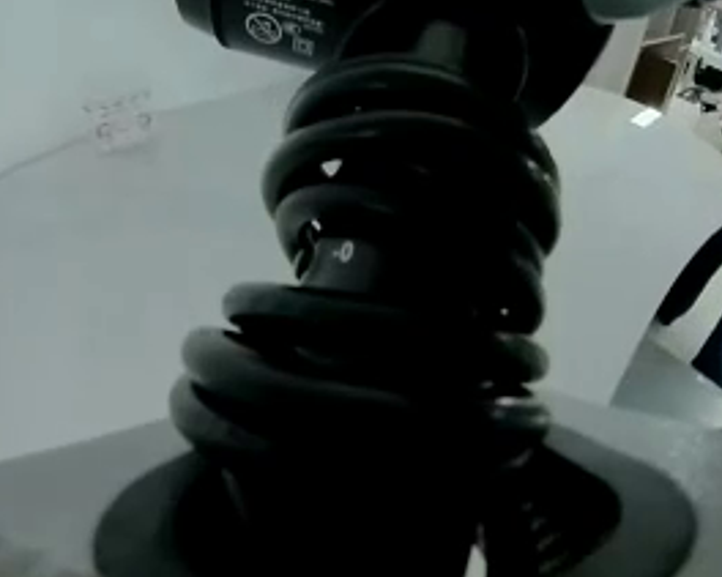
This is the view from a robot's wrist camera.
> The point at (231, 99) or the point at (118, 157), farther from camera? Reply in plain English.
When the point at (231, 99) and the point at (118, 157) are compared by camera distance, the farther is the point at (231, 99).
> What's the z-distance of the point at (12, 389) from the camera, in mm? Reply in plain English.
The estimated depth of the point at (12, 389) from the camera is 225 mm.
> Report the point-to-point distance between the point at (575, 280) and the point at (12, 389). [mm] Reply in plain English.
The 3D distance between the point at (575, 280) and the point at (12, 389) comes to 422 mm.
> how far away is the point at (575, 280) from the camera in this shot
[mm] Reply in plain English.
The z-distance from the camera to the point at (575, 280) is 337 mm.
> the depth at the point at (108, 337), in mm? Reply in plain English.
From the viewpoint of this photo, the point at (108, 337) is 263 mm away.
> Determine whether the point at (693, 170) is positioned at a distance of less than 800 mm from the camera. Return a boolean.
True
